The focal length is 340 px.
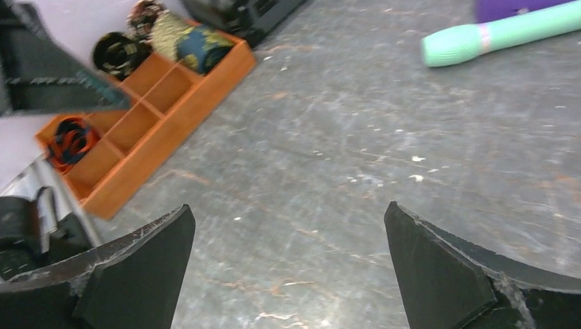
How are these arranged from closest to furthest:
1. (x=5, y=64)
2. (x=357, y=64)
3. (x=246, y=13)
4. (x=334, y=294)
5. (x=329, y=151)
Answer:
(x=5, y=64) → (x=334, y=294) → (x=329, y=151) → (x=357, y=64) → (x=246, y=13)

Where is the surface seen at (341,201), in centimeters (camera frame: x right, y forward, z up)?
(5.8, 39.4, -4.3)

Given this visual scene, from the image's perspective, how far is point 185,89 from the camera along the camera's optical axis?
0.605 m

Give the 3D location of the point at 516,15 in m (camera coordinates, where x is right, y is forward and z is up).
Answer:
(0.282, 0.427, 0.186)

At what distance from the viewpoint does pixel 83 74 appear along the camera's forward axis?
262 millimetres

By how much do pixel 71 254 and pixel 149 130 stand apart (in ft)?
0.751

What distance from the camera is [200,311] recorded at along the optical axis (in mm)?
384

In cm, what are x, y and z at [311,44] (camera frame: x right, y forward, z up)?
(3.3, 55.8, 19.3)

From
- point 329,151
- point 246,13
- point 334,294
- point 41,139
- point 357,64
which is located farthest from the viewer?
point 41,139

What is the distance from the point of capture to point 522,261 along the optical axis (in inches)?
11.82

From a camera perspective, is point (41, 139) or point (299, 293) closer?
point (299, 293)

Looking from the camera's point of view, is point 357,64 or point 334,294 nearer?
point 334,294

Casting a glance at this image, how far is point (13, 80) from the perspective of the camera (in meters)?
0.240

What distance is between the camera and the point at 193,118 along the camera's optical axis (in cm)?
54.1

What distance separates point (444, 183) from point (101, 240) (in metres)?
0.469

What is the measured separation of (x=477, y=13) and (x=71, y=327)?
21.58 inches

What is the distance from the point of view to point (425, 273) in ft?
0.350

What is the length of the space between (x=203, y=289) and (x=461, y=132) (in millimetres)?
347

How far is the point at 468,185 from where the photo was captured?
352 mm

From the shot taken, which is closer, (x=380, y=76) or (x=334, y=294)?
(x=334, y=294)

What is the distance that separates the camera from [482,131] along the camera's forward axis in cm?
37.7

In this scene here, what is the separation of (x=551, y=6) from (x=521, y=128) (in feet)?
0.545

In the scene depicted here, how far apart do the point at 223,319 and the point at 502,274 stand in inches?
13.72
